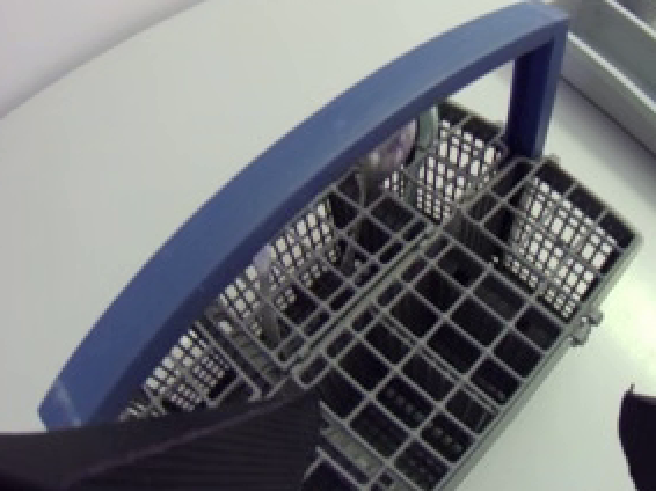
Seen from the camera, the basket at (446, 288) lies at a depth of eight inches.
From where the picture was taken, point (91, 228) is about sixteen inches away.
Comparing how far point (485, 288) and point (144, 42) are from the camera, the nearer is point (485, 288).
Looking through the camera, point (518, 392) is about seven inches away.
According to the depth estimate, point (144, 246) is fifteen inches from the camera.
